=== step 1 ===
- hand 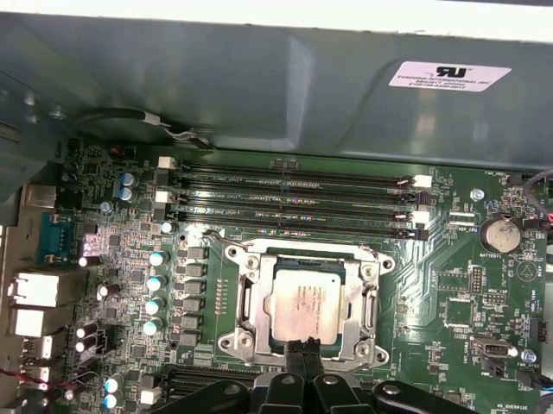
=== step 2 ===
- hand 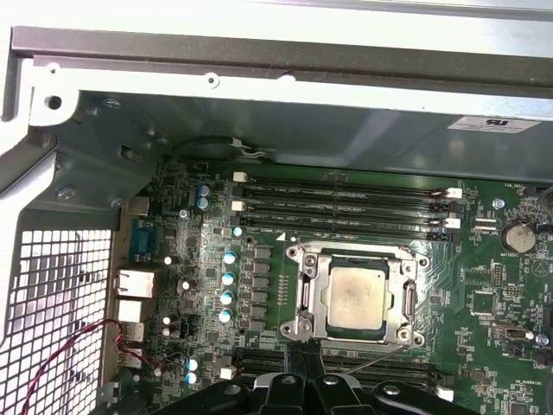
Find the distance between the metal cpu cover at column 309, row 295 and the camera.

Its depth is about 24.2 cm.

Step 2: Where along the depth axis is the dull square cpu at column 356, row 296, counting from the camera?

23.9 cm.

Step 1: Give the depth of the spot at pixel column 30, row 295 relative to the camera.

Close to 18.3 cm.

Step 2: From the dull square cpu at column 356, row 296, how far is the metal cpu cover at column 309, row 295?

3.3 cm

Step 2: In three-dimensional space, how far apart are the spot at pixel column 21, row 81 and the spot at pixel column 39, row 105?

Somewhere around 1.0 cm.

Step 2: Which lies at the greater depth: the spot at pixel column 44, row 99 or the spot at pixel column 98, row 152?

The spot at pixel column 98, row 152 is more distant.

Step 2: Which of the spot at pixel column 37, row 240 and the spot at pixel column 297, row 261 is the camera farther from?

The spot at pixel column 297, row 261 is more distant.

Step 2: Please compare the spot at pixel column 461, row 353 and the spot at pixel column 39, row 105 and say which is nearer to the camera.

Should be the spot at pixel column 39, row 105.

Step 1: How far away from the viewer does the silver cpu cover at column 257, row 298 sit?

Roughly 20.2 cm.

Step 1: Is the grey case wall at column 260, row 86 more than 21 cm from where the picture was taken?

No

